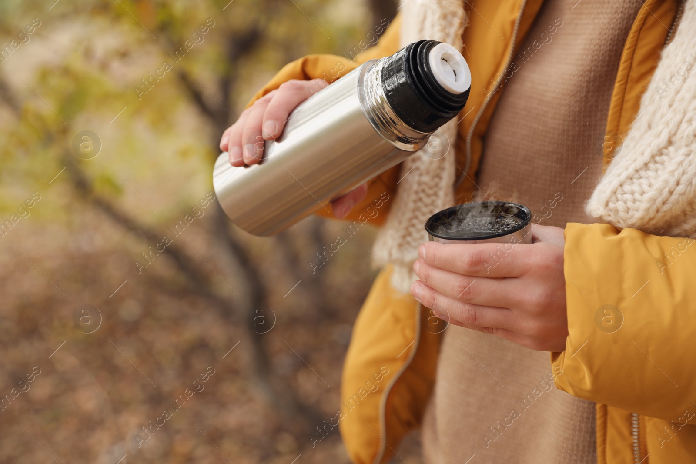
Distance from camera: which is greater, the thermos located at column 346, row 136 or the white plastic stopper located at column 450, row 68?

thermos

Work out how far the thermos lid located at column 478, row 220 is from the camera's viewpoint. Answer in centimeters. Digits only.

41.7

Which lies at a shorter distance from the camera: the surface at column 473, row 388 or the surface at column 603, row 357?

surface at column 603, row 357

Report the depth value at the surface at column 641, row 167. Answer in centimeters. Digits only.

37.8

Measure how far the thermos lid located at column 478, row 220 and the white plastic stopper located at column 450, row 68 are from each other. Answer in centimeters. Digits only.

10.9

